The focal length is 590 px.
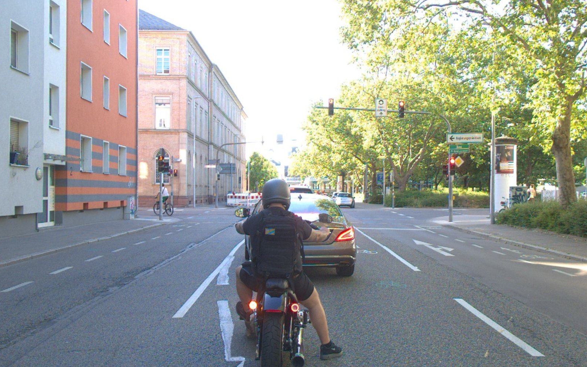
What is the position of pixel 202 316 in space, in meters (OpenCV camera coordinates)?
(-1.11, 1.55, 7.28)

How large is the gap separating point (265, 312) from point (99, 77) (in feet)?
75.5

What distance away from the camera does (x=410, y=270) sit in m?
11.4

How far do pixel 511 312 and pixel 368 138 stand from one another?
51.4 m

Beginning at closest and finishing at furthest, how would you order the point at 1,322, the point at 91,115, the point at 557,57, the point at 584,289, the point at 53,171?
the point at 1,322 < the point at 584,289 < the point at 557,57 < the point at 53,171 < the point at 91,115

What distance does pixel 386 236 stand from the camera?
19.9 m

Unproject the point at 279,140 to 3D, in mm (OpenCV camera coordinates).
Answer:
(-1225, -3551, 51934)

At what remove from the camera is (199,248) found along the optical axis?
1596cm

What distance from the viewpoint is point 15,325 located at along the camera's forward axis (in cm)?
704

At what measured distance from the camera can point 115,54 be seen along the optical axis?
91.2 ft

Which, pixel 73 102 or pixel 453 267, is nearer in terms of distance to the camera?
pixel 453 267

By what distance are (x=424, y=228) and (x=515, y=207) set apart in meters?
3.78

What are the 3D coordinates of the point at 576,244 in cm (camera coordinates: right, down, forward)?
(801, 165, 1666)

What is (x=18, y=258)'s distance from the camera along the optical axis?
1347 centimetres

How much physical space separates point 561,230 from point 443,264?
9.58 meters

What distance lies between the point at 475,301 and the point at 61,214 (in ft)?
57.9

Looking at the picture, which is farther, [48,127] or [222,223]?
[222,223]

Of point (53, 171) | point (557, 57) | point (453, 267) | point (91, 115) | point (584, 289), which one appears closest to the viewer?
point (584, 289)

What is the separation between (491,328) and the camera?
668 centimetres

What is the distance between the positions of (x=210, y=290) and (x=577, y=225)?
13.8 metres

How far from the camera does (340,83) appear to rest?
244 feet

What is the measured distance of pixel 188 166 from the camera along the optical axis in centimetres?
5067

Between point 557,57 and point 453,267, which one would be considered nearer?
point 453,267
